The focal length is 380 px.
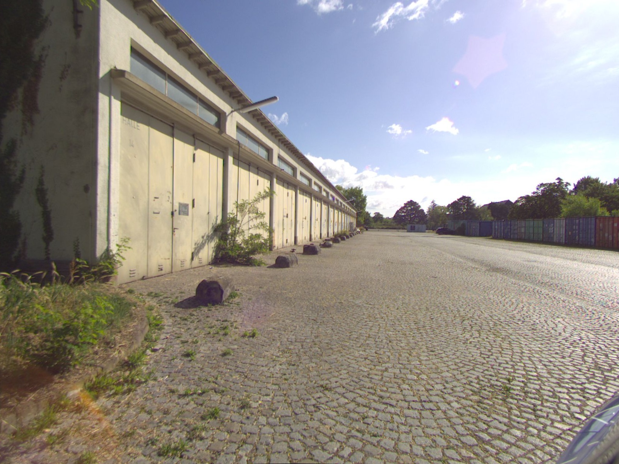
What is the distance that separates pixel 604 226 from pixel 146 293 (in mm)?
38446

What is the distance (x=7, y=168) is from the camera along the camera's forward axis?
273 inches

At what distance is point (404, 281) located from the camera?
10059mm

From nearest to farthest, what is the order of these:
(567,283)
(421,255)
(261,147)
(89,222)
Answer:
1. (89,222)
2. (567,283)
3. (261,147)
4. (421,255)

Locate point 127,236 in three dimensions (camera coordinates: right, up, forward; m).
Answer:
(-3.74, -0.09, 7.76)

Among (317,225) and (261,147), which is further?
(317,225)

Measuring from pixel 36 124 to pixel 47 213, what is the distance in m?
1.58

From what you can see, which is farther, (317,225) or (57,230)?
(317,225)

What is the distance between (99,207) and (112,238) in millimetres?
636

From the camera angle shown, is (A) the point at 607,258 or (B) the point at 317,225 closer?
(A) the point at 607,258

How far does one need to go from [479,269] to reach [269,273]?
355 inches

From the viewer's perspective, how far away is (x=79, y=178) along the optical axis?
670cm

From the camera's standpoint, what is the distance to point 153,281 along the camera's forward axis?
8.19 meters

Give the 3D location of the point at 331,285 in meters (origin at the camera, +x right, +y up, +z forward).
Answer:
(0.49, -1.17, 8.69)

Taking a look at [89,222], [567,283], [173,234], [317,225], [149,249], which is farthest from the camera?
[317,225]

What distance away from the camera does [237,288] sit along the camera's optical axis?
7760 mm

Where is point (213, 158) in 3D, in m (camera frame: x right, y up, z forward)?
(-3.00, 2.19, 11.83)

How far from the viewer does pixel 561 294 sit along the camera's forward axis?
31.5ft

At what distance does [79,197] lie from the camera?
671 cm

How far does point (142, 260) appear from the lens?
8.21m

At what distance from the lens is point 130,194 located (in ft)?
25.6

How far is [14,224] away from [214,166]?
5.96 meters

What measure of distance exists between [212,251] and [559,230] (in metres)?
41.1
